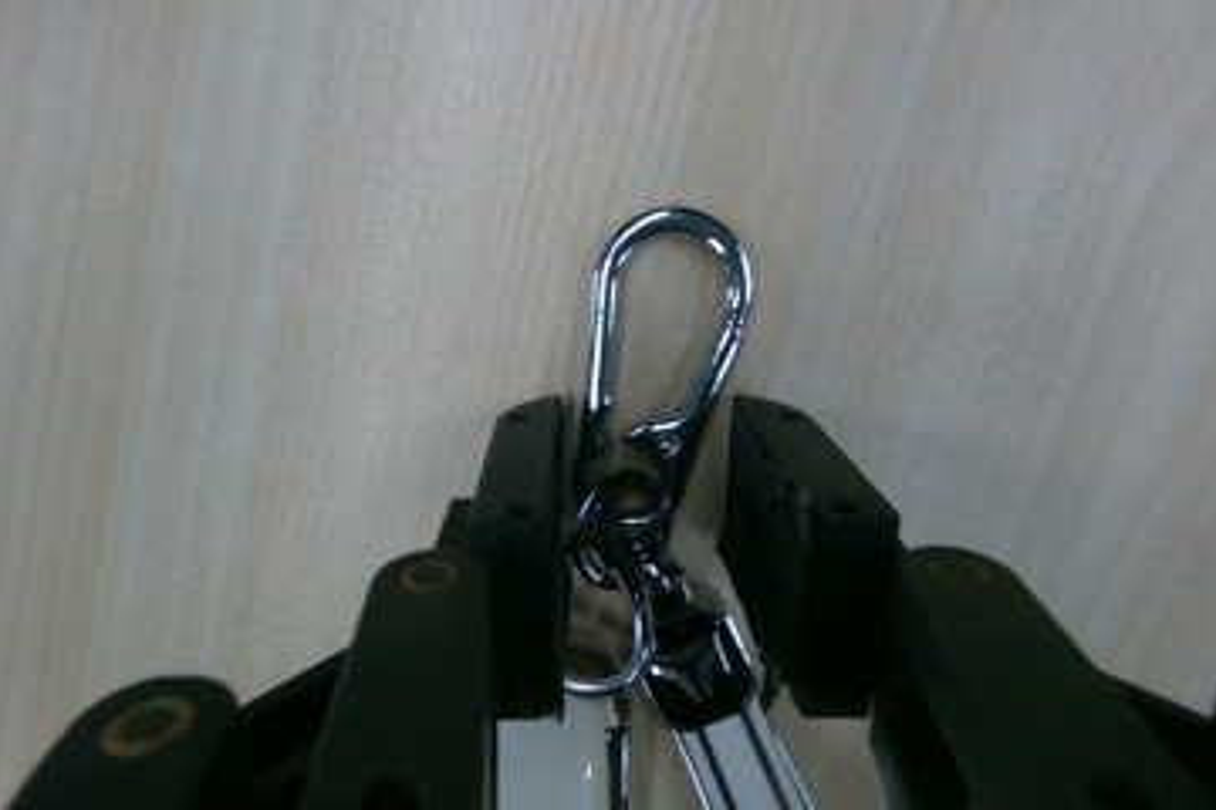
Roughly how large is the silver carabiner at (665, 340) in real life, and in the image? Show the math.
Actual size ≈ 4.5 cm
Opposite edges: (637, 536), (684, 212)
Size in pixels = √((684 - 637)² + (536 - 212)²) = 327 px
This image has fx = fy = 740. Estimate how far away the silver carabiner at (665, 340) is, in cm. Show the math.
Depth = focal length · actual size / size in pixels = 740 · 4.5 / 327 = 10.2 cm
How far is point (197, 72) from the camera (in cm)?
10.2
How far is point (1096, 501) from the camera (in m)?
0.110
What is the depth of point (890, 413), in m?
0.108
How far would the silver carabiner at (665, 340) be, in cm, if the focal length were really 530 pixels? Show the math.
Depth = focal length · actual size / size in pixels = 530 · 4.5 / 327 = 7.3 cm
